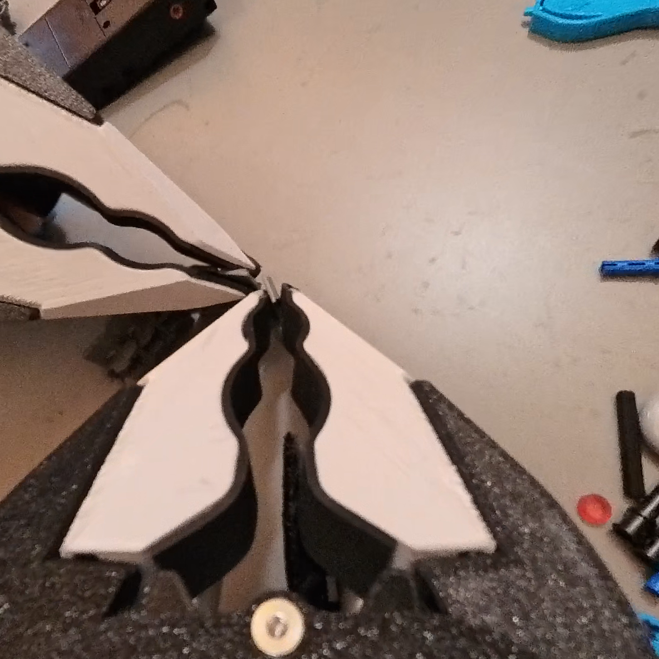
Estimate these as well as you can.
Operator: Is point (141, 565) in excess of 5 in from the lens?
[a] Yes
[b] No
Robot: [b]
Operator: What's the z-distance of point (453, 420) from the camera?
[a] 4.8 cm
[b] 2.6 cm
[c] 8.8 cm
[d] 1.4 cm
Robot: [c]
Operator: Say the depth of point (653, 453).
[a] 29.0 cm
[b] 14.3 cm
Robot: [b]
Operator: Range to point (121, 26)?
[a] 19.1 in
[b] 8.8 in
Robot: [b]
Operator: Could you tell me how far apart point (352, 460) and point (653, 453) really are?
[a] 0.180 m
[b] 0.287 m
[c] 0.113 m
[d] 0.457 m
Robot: [c]
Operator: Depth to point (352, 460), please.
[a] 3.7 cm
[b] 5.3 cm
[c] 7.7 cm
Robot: [c]
